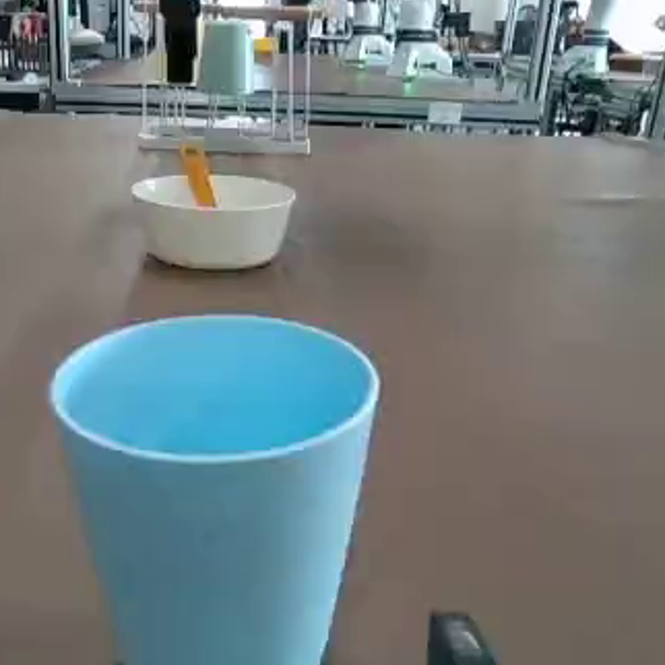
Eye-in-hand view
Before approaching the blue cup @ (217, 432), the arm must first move 0.000 meters to the right and 0.021 meters up.
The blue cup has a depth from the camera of 0.230 meters.
